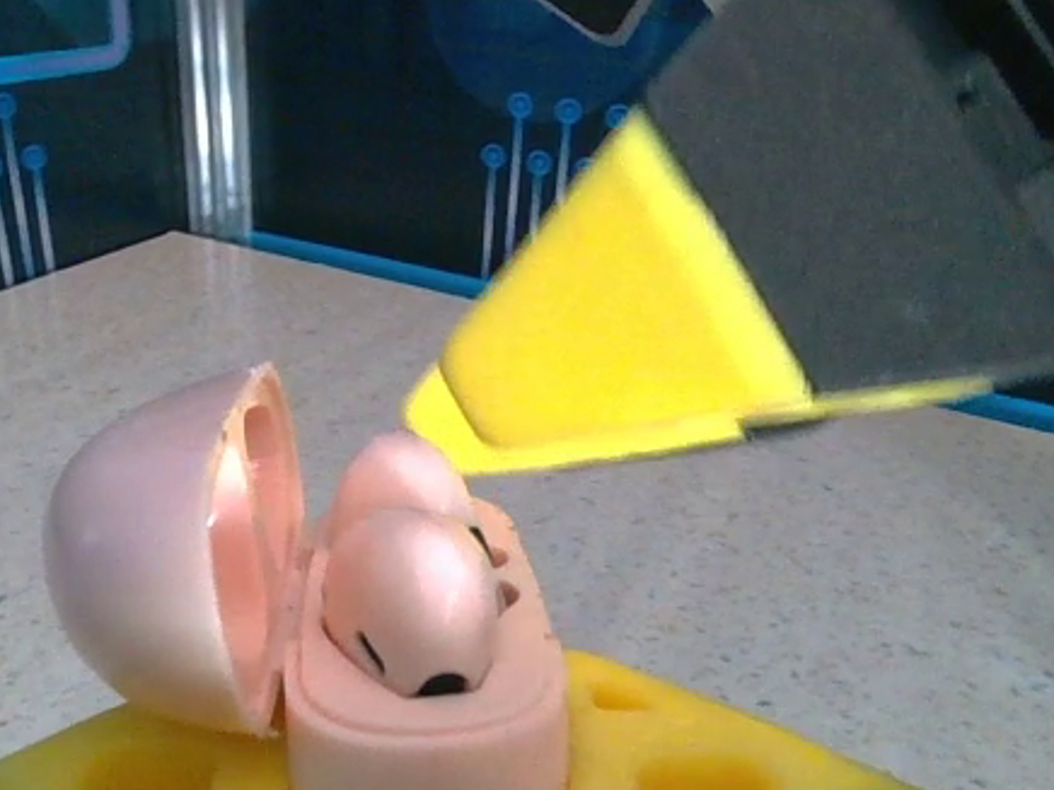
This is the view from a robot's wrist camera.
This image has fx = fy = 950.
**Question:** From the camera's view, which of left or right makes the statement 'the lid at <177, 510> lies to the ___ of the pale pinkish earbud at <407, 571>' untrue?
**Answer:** right

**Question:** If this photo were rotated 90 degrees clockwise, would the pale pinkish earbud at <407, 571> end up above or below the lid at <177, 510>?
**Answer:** below

